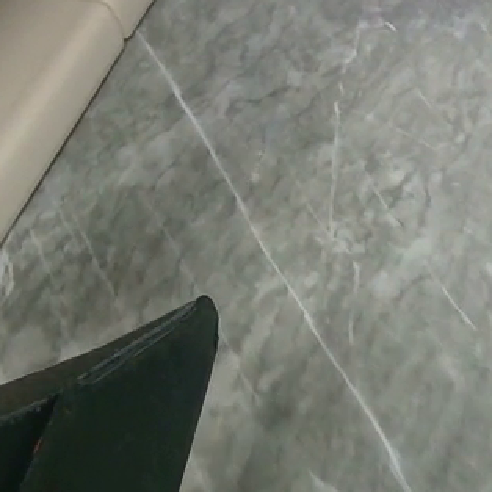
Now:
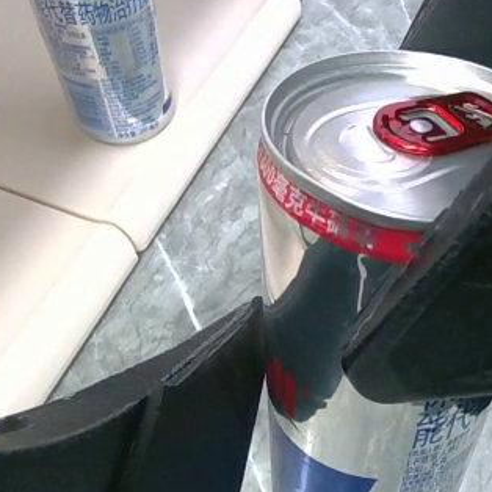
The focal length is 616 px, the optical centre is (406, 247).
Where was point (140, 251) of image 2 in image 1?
[125, 38]
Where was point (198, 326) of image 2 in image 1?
[188, 110]
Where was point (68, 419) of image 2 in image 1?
on the gripper
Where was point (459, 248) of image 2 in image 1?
moved
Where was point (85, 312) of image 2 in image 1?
[82, 83]
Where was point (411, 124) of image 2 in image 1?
moved
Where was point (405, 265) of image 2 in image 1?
moved
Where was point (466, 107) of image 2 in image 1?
moved
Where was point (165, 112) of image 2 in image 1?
out of view
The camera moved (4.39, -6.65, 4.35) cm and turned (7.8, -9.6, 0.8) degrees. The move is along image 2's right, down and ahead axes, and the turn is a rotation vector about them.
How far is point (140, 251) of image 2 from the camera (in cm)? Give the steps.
Same point in image 1: (125, 38)
Lens distortion: small
Corrected for the turn = (125, 38) rotated by (-7.8, 9.6, -0.8) degrees = (247, 140)
Disparity in y = 140 − 251 = -111 px
Pixels from centre = 140 − 247 = -107 px
Depth = (focal length × move down − pixels from centre × move ahead) / disparity = (616 × (-6.65) − (-107) × 4.35) / (-111) = (-4096.4 − (-465.45)) / (-111) = -3630.95 / (-111) = 32.7 cm
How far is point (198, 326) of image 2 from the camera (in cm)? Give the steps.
Same point in image 1: (188, 110)
Lens distortion: small
Corrected for the turn = (188, 110) rotated by (-7.8, 9.6, -0.8) degrees = (301, 202)
Disparity in y = 202 − 326 = -124 px
Pixels from centre = 202 − 247 = -45 px
Depth = (focal length × move down − pixels from centre × move ahead) / disparity = (616 × (-6.65) − (-45) × 4.35) / (-124) = (-4096.4 − (-195.75)) / (-124) = -3900.65 / (-124) = 31.5 cm
